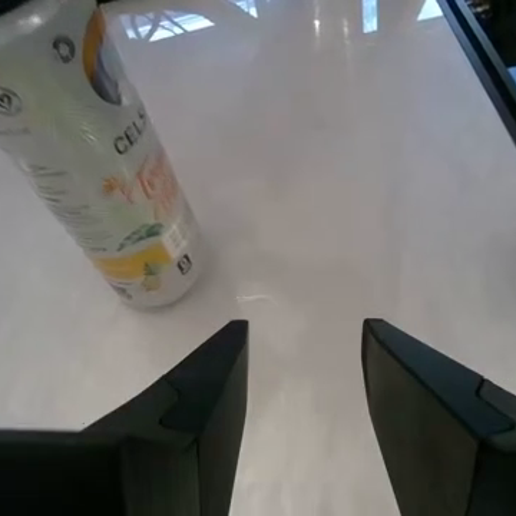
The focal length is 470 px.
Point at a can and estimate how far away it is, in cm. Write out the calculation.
Location: (73, 142)
Edges: (21, 169), (129, 82)
Size in the image = √((129 - 21)² + (169 - 82)²) = 139 px
True size ≈ 5.0 cm
Depth = focal length × true size / size in the image = 470 × 5.0 / 139 = 16.9 cm
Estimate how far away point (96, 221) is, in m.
0.190
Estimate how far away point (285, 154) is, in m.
0.307
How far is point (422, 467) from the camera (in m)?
0.073
